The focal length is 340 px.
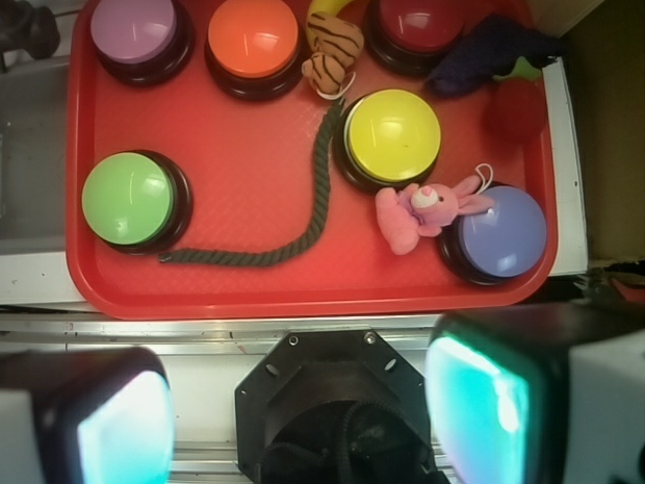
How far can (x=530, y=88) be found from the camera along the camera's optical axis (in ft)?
0.955

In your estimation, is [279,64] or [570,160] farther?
[570,160]

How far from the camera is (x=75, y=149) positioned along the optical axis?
0.860 feet

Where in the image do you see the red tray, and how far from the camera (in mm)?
(257,167), 287 mm

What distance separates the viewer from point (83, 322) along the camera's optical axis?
0.879ft

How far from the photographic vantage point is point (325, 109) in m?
0.295

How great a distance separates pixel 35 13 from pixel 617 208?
0.554 meters

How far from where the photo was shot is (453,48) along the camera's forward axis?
0.958ft

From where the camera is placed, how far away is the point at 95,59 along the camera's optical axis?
279 mm

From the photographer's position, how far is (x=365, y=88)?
29.8 centimetres

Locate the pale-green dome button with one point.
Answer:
(129,198)

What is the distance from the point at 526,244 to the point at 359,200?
5.47 inches

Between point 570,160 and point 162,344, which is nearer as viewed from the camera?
point 162,344

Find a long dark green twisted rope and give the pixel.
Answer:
(312, 233)

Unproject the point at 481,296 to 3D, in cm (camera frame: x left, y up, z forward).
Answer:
(-13.5, -4.6, 29.4)

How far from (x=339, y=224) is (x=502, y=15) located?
25.1 cm

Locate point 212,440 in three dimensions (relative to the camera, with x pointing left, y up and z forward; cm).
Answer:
(9.0, -16.5, 27.2)

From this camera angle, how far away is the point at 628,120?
0.291 meters

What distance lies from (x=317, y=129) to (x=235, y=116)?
0.071 metres
